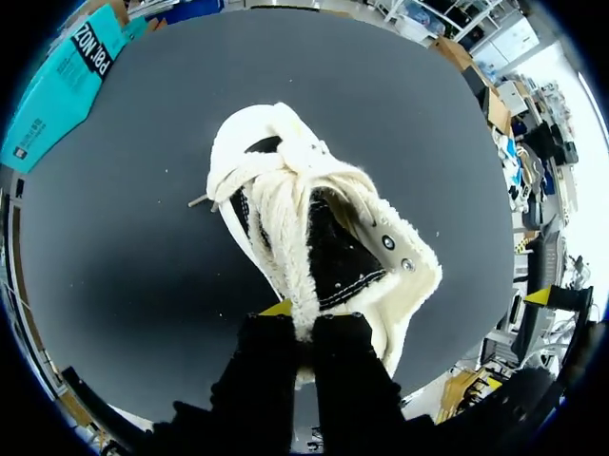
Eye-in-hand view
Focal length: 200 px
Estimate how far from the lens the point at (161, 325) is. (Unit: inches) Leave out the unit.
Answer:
5.7
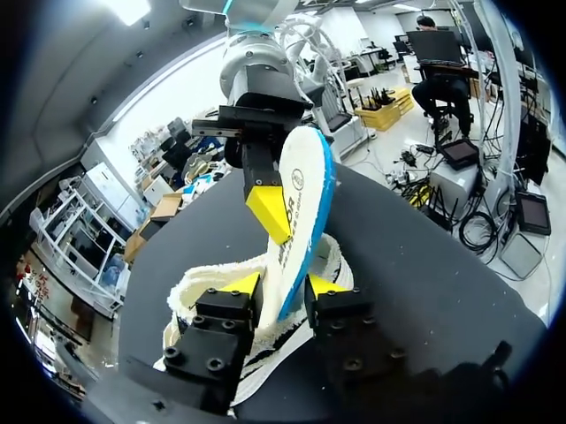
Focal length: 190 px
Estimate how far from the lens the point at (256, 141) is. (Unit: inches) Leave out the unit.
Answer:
5.7
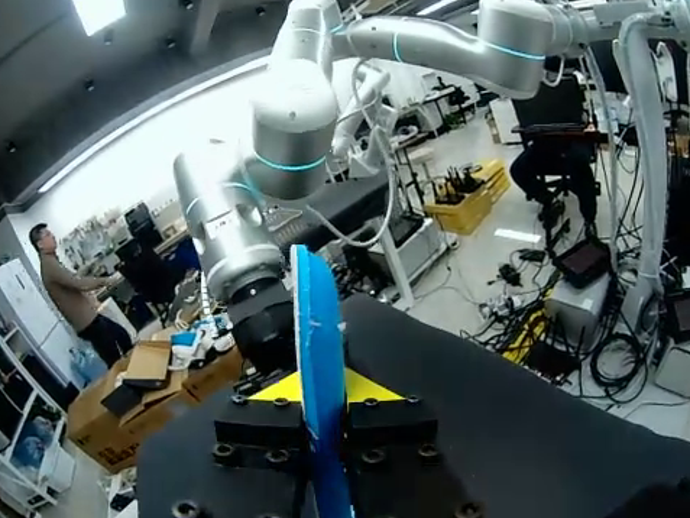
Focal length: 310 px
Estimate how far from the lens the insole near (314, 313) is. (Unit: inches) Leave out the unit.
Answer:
3.6
